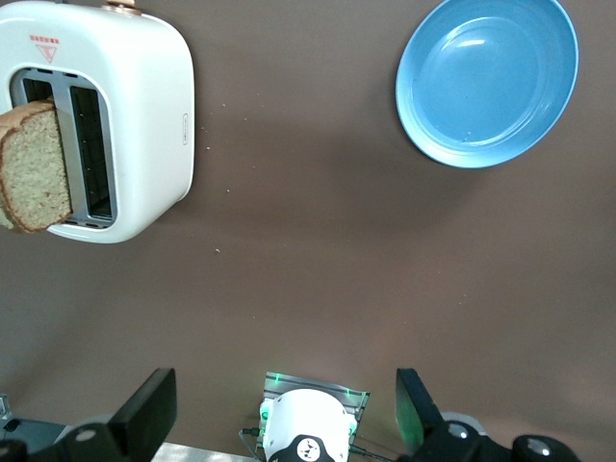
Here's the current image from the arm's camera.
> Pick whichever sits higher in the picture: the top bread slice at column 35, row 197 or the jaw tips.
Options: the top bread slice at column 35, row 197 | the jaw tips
the top bread slice at column 35, row 197
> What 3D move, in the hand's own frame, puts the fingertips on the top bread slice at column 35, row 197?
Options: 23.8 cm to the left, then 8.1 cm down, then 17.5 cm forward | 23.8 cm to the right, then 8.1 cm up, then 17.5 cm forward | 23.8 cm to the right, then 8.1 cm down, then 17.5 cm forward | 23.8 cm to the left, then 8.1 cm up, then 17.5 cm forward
23.8 cm to the left, then 8.1 cm up, then 17.5 cm forward
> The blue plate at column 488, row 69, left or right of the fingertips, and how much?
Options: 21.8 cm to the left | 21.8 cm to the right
21.8 cm to the right
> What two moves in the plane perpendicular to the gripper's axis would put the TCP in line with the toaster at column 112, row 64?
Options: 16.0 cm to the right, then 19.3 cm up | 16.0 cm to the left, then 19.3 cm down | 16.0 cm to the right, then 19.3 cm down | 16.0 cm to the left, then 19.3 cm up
16.0 cm to the left, then 19.3 cm up
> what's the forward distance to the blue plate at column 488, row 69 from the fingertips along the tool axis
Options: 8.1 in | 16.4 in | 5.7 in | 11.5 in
11.5 in
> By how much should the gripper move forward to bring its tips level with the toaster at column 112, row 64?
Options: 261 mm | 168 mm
168 mm
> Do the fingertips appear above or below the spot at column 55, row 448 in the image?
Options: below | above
above
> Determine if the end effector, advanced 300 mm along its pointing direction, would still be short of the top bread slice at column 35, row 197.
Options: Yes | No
No
